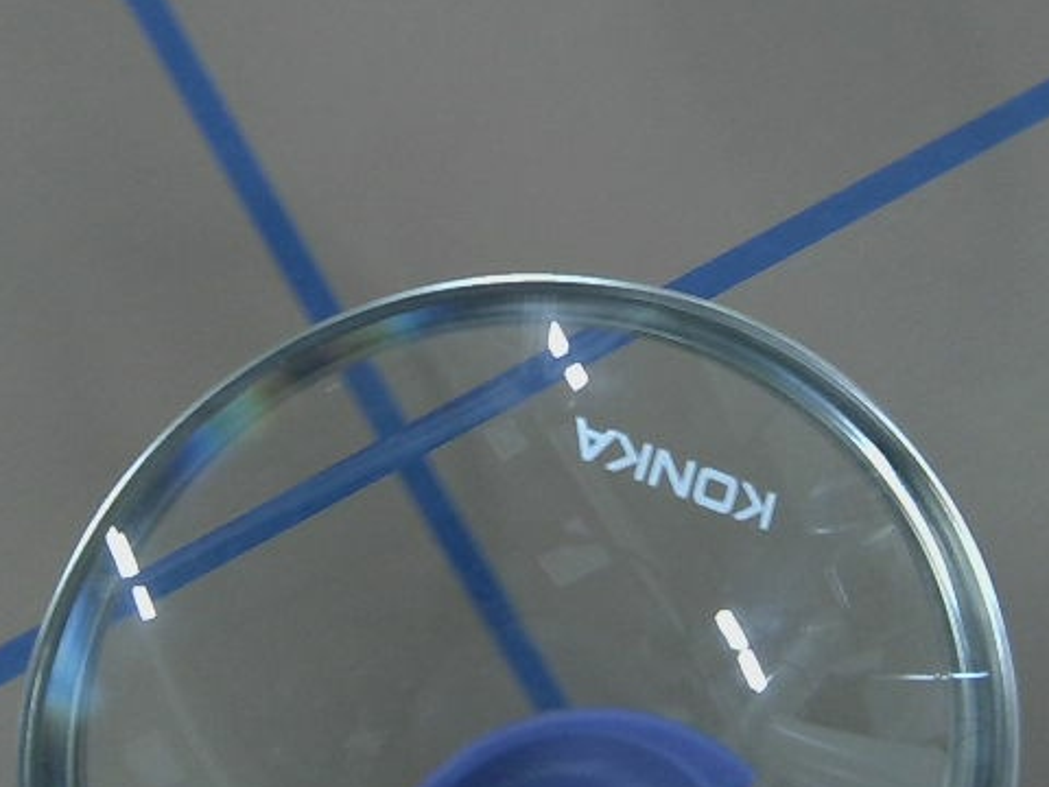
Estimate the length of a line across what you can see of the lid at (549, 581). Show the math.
True size ≈ 18.2 cm
Edge pixels: (62, 581), (988, 581)
Apparent size = 988 - 62 = 926 px
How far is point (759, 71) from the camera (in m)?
0.296
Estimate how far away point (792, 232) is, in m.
0.298
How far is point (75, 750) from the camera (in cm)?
19.3
